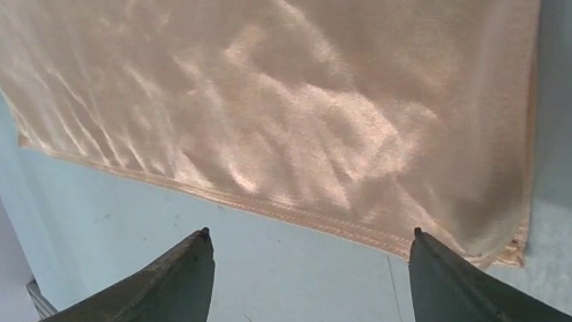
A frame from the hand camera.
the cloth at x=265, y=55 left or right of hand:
left
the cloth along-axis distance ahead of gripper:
0.08 m
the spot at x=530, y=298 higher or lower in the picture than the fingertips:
lower
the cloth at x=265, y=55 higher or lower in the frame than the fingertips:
higher
